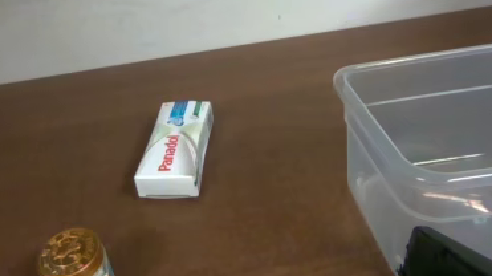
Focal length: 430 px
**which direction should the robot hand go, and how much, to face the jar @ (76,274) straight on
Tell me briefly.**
2.8 inches left and 5.0 inches down, roughly.

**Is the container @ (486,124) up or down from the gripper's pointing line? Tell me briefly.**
Move down.

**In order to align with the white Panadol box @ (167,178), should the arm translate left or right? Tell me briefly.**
Hmm, left.

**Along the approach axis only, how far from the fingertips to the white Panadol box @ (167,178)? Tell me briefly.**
Roughly 8.5 inches ahead of the tips.

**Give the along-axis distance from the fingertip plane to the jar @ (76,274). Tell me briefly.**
Estimated 4.2 inches.

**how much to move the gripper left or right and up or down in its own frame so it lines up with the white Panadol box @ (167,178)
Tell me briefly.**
The gripper should go 1.0 inches left and 5.5 inches down.

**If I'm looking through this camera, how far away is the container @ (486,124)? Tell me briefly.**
Somewhere near 13.4 inches.

